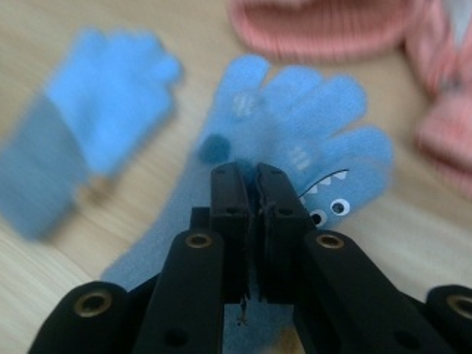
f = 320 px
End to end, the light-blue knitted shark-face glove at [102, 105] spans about 133 millimetres.
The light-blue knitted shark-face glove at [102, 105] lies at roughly 178 millimetres from the camera.
